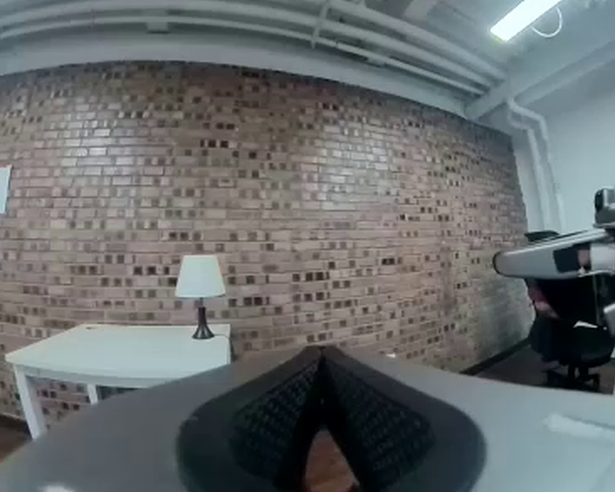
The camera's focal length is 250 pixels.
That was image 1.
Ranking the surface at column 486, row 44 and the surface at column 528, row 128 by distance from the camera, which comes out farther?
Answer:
the surface at column 528, row 128
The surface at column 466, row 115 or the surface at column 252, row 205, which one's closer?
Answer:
the surface at column 252, row 205
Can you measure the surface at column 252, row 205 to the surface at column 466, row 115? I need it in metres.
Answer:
approx. 2.31 m
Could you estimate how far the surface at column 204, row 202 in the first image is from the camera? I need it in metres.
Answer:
approx. 1.35 m
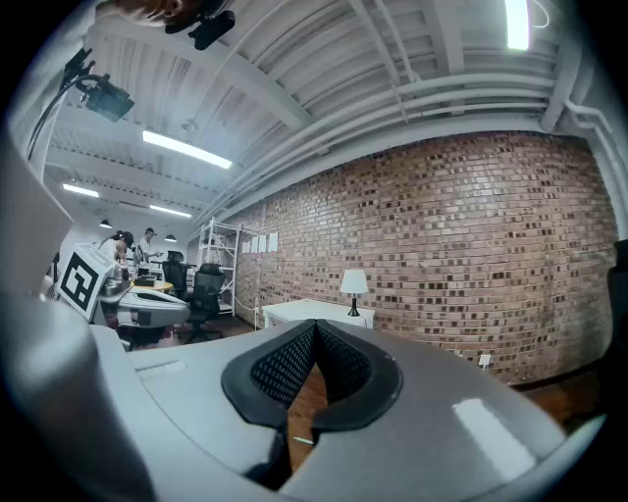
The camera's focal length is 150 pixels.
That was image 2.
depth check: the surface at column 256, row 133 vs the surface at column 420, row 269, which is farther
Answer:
the surface at column 256, row 133
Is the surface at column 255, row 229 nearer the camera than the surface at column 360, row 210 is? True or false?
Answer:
false
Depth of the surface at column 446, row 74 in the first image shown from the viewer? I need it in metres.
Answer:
approx. 1.84 m
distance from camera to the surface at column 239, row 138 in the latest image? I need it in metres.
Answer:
approx. 1.85 m
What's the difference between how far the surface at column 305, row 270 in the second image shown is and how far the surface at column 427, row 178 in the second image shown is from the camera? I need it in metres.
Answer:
approx. 0.69 m
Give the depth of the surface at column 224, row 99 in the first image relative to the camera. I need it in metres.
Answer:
approx. 1.41 m
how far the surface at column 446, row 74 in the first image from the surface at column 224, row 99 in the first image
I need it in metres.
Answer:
approx. 1.98 m
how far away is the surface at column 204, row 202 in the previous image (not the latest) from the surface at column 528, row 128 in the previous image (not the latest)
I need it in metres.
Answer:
approx. 3.07 m
